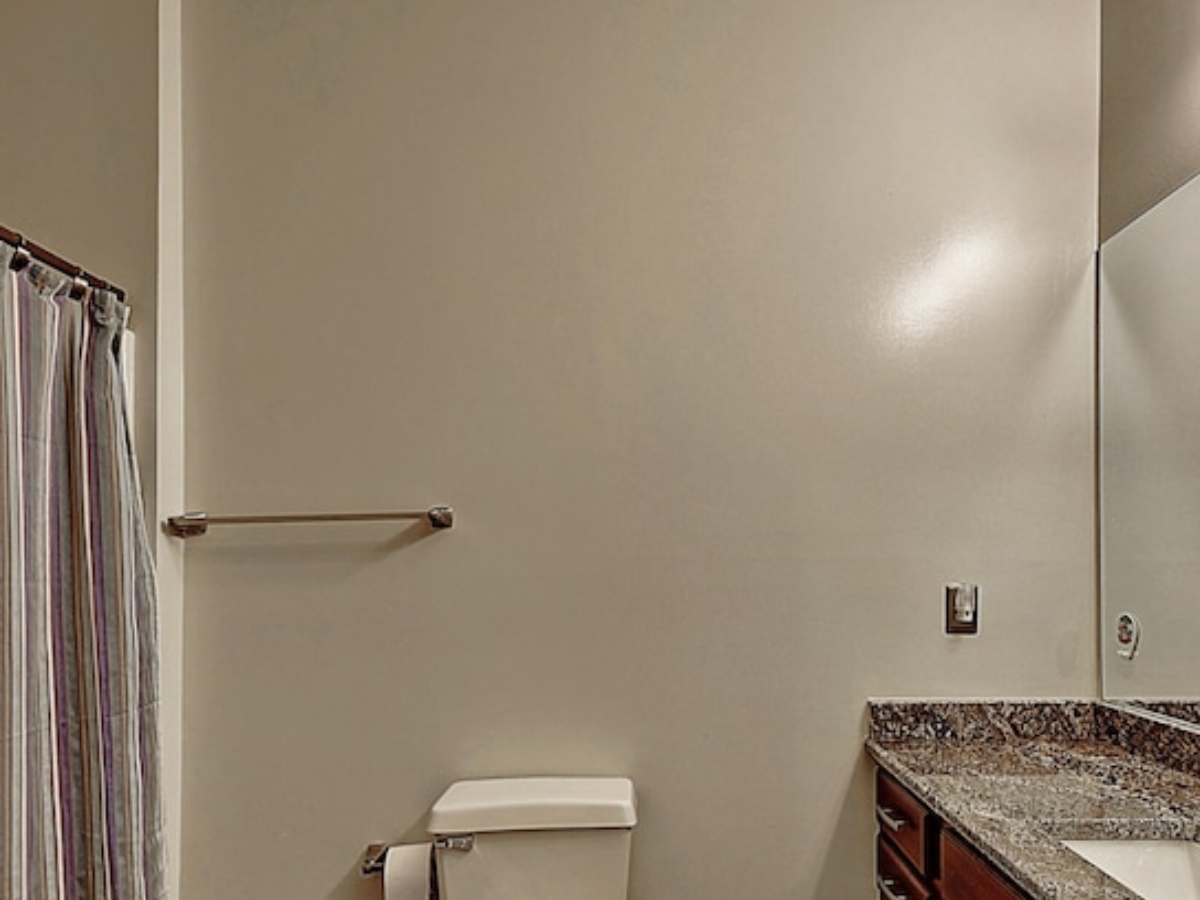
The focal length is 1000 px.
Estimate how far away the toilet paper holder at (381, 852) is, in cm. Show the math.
Edge pixels: (360, 863), (473, 835)
Physical size ≈ 24.7 cm
Apparent size = √((473 - 360)² + (863 - 835)²) = 116 px
Distance = focal length × physical size / apparent size = 1000 × 24.7 / 116 = 212.9 cm
